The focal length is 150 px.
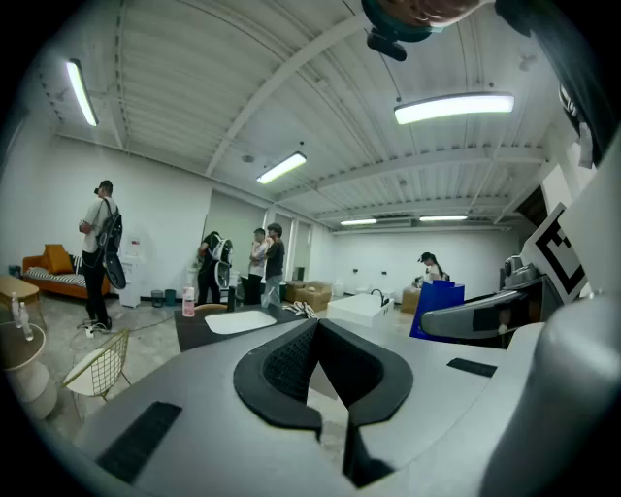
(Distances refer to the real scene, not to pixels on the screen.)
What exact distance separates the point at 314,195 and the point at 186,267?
3360mm

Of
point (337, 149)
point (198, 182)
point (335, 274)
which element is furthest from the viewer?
point (335, 274)

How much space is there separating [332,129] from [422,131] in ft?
3.839

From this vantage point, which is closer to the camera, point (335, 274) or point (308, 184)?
point (308, 184)

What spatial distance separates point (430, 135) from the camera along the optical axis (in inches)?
51.15

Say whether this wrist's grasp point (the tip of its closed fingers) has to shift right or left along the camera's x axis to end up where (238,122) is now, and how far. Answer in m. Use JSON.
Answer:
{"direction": "left", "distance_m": 0.906}

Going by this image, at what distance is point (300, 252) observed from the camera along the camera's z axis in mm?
4860

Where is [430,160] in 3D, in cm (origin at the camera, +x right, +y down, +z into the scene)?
(165.6, -123.3, 155.6)

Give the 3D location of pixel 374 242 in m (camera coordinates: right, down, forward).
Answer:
(2.141, -0.196, 4.909)

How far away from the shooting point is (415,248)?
4030 millimetres

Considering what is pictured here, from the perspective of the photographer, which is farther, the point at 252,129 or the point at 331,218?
the point at 331,218

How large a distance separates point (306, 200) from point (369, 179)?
186.1 centimetres

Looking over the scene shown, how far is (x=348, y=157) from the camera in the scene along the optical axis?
212.3cm

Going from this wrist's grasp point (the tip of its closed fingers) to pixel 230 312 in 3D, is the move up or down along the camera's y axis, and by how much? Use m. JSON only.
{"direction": "down", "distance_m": 0.413}

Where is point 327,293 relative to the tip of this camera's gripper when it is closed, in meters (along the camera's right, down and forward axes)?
(0.351, 1.081, 3.399)

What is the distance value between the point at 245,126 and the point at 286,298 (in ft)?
11.960

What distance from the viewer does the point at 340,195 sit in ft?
11.382

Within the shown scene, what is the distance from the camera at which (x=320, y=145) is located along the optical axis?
191.1cm

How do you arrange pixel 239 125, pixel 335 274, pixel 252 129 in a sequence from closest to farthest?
1. pixel 239 125
2. pixel 252 129
3. pixel 335 274

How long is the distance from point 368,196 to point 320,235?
8.070 ft

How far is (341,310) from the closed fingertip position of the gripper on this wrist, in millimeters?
2062

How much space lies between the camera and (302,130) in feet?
5.434

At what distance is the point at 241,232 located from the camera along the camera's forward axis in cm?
341.2

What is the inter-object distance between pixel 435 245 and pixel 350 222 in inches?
107.48

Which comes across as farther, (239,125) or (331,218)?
(331,218)

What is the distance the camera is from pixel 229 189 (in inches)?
121.09

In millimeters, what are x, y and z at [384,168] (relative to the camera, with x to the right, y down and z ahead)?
(1137, -1260, 2021)
